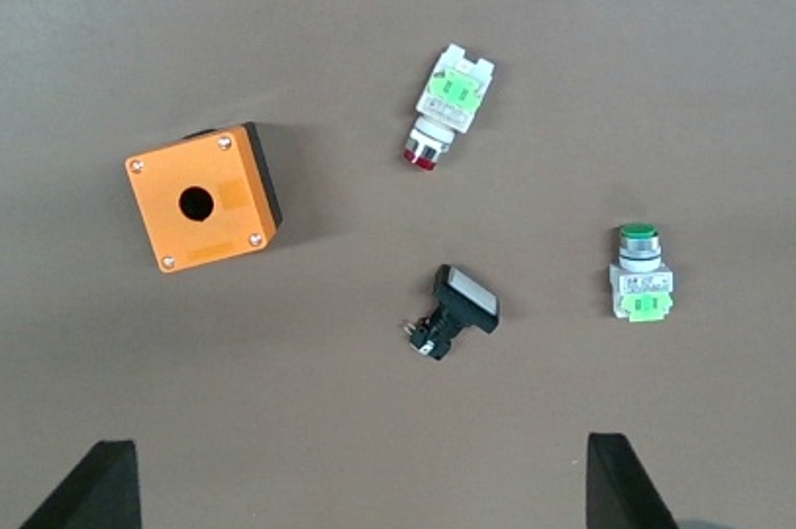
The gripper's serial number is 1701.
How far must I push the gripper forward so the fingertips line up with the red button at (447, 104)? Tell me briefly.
344 millimetres or so.
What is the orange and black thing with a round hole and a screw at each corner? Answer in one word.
Box
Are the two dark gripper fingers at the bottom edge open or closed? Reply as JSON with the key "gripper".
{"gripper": "open"}
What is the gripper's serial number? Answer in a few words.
Serial number 1701
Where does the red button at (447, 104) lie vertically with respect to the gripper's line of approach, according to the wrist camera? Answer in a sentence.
Jog 73 millimetres up.
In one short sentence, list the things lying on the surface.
There is an orange box, a red-capped button, a green-capped button and a black button with a pale rectangular face.
